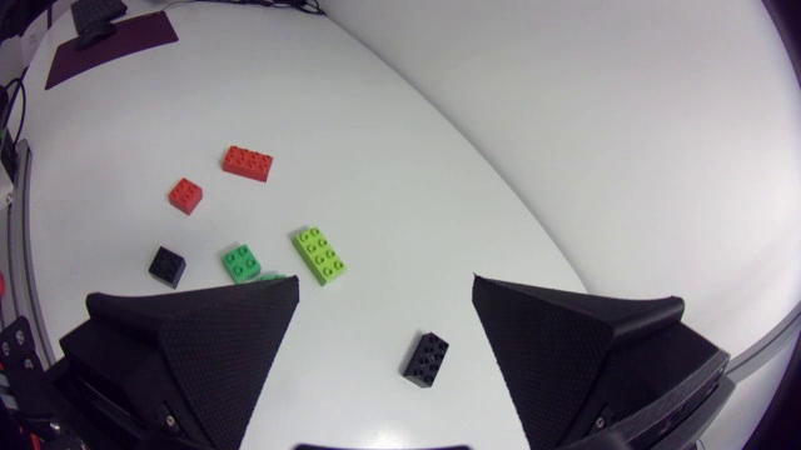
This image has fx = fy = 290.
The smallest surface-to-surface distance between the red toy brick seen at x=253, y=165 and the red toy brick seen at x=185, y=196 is 52 millimeters.
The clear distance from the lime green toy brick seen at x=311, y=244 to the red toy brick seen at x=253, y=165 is 90 millimeters.
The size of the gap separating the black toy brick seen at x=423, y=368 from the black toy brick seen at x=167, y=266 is 260 millimeters.
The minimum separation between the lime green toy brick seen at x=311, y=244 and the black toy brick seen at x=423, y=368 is 124 millimeters.
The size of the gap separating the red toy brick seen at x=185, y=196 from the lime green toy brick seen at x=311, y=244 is 123 millimeters.
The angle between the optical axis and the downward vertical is 44°.
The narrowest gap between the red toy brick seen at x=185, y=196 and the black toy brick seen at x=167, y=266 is 54 millimeters.
